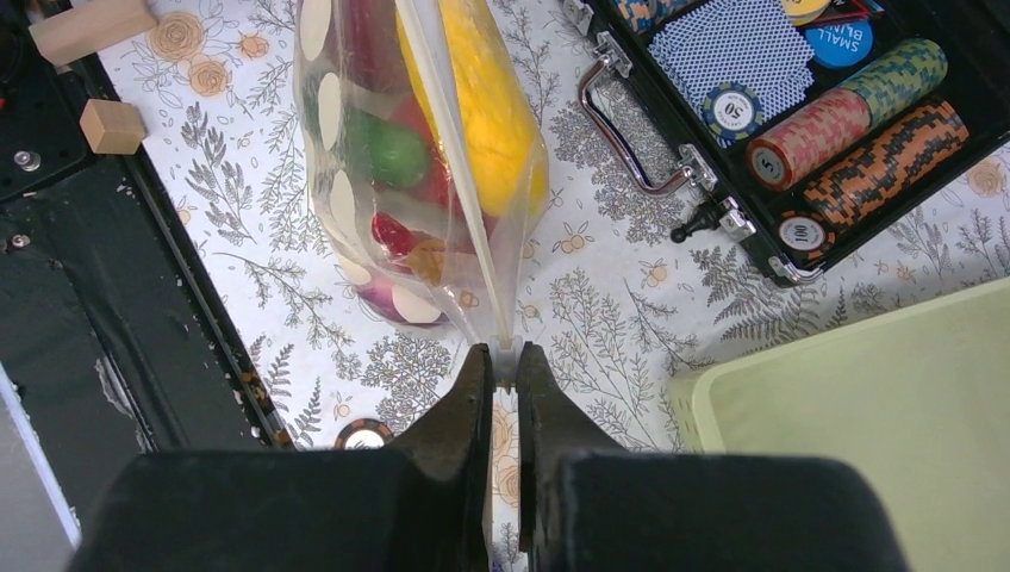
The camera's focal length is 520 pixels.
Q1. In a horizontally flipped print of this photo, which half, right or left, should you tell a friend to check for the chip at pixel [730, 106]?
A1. left

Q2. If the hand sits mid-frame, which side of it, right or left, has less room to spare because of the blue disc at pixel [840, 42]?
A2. right

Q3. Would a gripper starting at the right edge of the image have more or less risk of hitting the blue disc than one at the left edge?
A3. more

